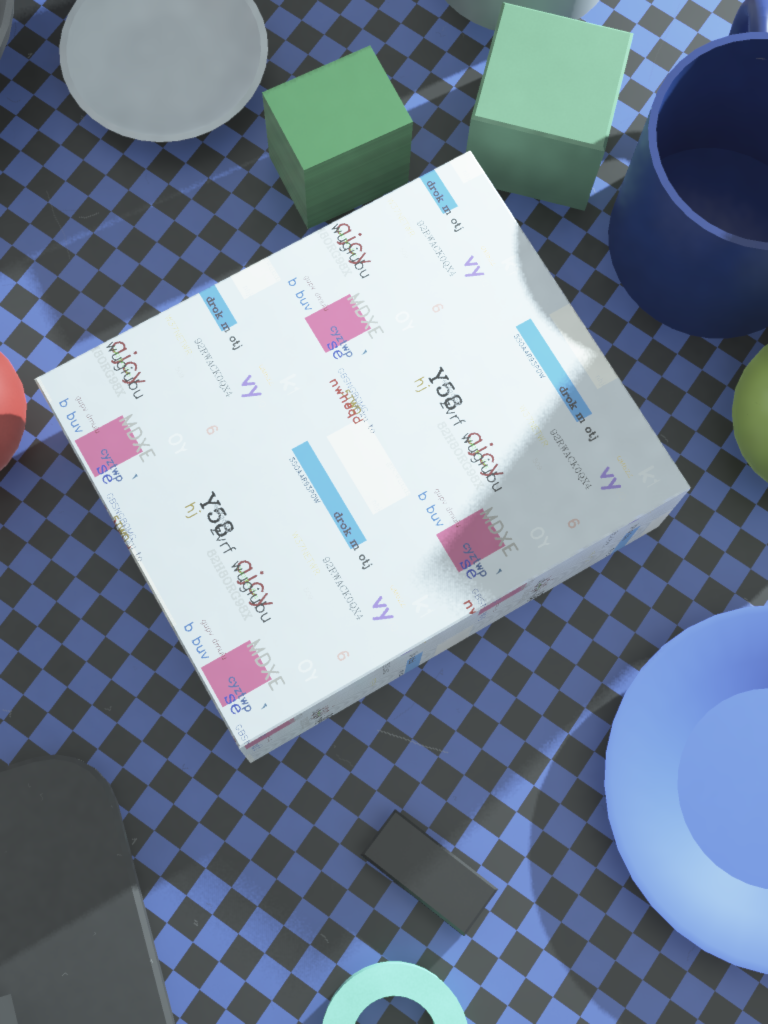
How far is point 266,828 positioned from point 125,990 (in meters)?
0.08

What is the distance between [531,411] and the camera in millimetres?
552

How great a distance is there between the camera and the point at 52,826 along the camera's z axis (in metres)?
0.56

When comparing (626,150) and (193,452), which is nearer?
(193,452)

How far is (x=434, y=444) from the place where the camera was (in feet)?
1.80

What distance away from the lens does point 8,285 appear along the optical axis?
627 millimetres

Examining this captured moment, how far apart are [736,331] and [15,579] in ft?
1.04

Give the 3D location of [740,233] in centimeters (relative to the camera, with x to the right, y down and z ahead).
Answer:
(15.4, -12.1, 63.5)

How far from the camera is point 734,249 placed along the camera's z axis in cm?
54.6

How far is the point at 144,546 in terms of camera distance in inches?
21.11

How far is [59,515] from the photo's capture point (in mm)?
602

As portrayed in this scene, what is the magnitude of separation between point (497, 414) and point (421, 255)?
70mm

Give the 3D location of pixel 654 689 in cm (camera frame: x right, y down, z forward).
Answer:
(10.6, 6.9, 57.3)

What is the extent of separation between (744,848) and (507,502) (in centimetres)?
16.6

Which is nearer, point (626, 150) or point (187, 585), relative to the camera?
point (187, 585)

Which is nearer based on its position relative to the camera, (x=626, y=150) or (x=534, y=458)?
(x=534, y=458)

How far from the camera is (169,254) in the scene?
63.2 cm
